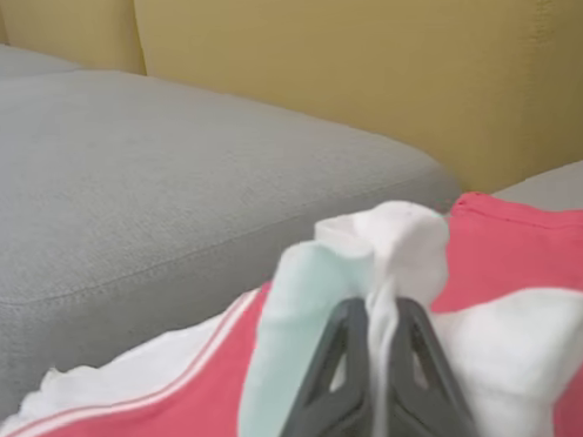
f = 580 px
> What's the z-distance of the spot at pixel (281, 227) from the camera?
55.8 cm
> Is the spot at pixel (101, 329) located more distant from the camera compared to the spot at pixel (236, 196)? (Y/N)
N
> Estimate the camera's range to the spot at pixel (416, 338).
9.1 cm
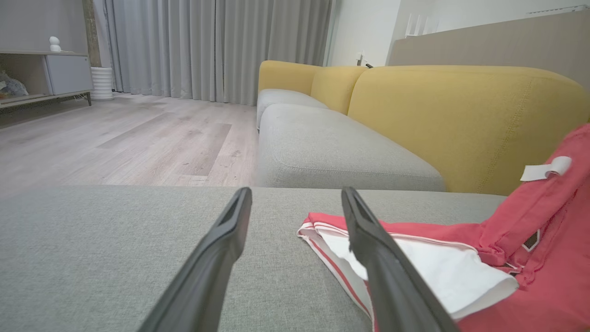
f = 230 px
> What's the z-distance of the spot at pixel (49, 151) from the camera?
117.5 cm
> Is the spot at pixel (181, 107) located more distant from the camera compared to the spot at pixel (391, 54)? (Y/N)
Y
> Estimate the camera's range to the spot at pixel (433, 58).
122.3 cm
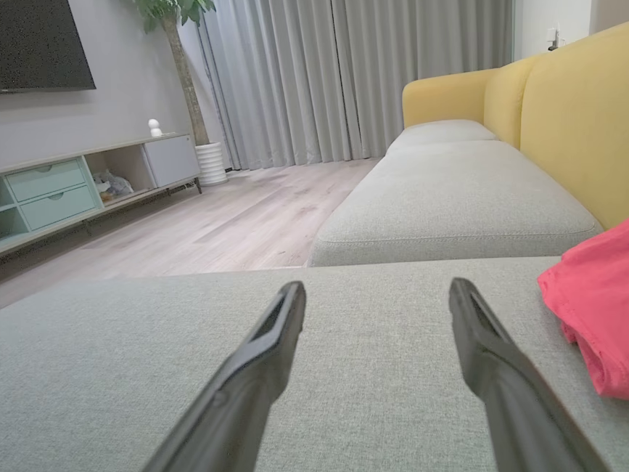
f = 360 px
> What's the z-distance of the spot at pixel (215, 118) from the camera?
399.9 cm
> Is the spot at pixel (324, 271) located more distant from the camera compared to the spot at pixel (149, 81)? (Y/N)
N
> Estimate the camera's range to the spot at pixel (90, 65).
269.5 cm
